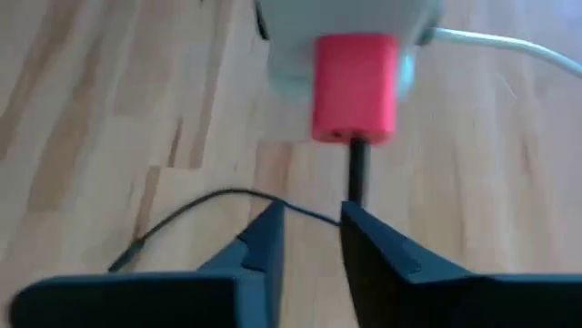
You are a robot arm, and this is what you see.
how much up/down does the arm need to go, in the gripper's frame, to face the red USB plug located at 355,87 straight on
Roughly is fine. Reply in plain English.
Moving 0.04 m up aligns it.
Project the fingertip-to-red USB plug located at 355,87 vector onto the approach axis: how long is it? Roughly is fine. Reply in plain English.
Something like 0.02 m.
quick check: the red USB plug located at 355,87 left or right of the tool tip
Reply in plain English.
The red USB plug located at 355,87? right.
